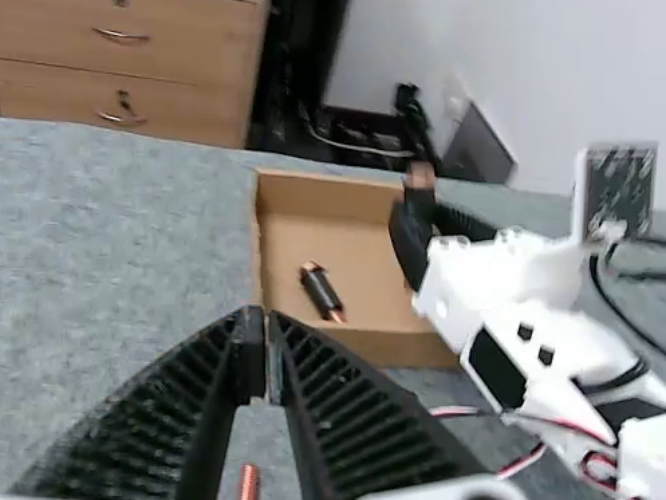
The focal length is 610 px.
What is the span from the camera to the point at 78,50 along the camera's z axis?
3.918 ft

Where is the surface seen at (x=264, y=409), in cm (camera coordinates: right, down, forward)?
(-4.1, 9.5, 36.8)

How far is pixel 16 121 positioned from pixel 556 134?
0.972 meters

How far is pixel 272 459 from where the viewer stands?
1.140 ft

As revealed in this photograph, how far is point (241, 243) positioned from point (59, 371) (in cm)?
15.9

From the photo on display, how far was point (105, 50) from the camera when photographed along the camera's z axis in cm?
120.9

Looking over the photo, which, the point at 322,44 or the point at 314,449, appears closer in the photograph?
the point at 314,449

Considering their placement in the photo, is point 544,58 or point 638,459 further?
point 544,58

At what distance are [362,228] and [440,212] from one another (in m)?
0.141

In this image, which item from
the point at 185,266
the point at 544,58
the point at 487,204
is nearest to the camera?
the point at 185,266

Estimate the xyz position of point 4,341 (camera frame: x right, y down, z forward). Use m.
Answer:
(-0.205, 0.057, 0.371)

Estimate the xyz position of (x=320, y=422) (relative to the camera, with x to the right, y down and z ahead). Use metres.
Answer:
(-0.002, 0.027, 0.097)

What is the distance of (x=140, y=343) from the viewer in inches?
15.21

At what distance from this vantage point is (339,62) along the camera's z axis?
1699 millimetres

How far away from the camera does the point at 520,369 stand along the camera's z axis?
0.886ft

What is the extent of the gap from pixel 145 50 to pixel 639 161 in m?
1.155

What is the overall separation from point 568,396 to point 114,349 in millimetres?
262

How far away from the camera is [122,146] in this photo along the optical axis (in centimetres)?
52.4

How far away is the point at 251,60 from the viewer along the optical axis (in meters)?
1.306

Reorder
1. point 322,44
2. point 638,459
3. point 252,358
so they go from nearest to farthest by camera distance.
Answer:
1. point 252,358
2. point 638,459
3. point 322,44

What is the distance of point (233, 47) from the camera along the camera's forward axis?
1.277 metres

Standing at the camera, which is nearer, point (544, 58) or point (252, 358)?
point (252, 358)

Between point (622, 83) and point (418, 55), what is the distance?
0.800m
